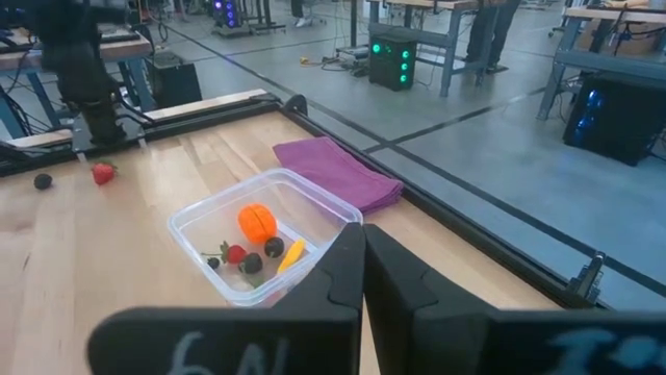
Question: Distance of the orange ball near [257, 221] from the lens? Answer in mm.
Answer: It's about 412 mm away.

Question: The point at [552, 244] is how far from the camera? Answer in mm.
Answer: Its depth is about 1635 mm.

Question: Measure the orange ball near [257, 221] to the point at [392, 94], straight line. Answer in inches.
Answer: Best guess: 128.3 in.

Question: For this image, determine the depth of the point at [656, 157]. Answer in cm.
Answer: The point at [656, 157] sits about 232.1 cm away.

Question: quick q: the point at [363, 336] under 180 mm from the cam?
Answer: No

